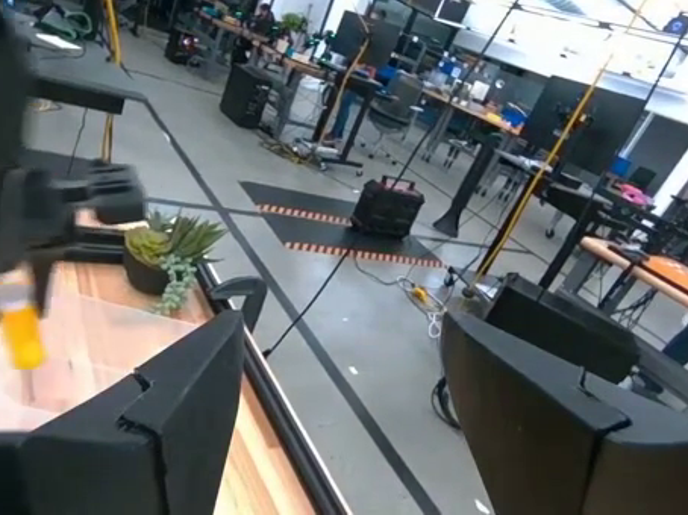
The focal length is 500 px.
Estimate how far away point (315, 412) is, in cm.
190.3
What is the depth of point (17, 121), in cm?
20.1
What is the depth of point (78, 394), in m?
0.513
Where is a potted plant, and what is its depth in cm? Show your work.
Pixel: (170, 244)
Edges: (141, 290), (186, 215)
Size in the image = √((186 − 141)² + (290 − 215)²) = 87 px
Actual size ≈ 12.3 cm
Distance from the camera = focal length × actual size / size in the image = 500 × 12.3 / 87 = 70.7 cm
